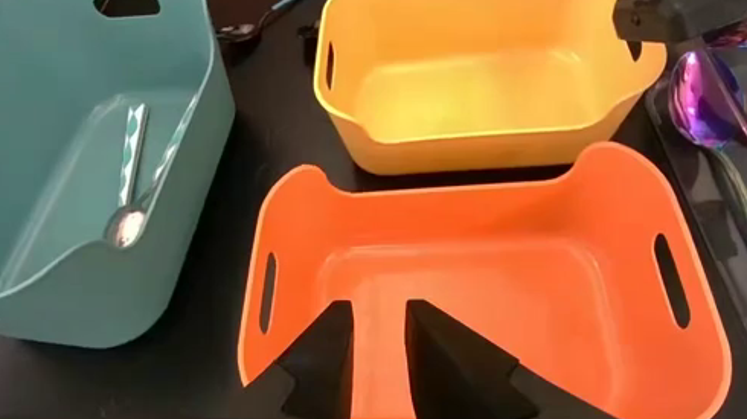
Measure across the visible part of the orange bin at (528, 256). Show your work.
True size ≈ 20.3 cm
Edge pixels: (246, 292), (706, 282)
Size in pixels = sqrt((706 - 246)^2 + (292 - 282)^2) = 460 px
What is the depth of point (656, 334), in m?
0.236
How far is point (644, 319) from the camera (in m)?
0.247
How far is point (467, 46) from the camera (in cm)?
39.5
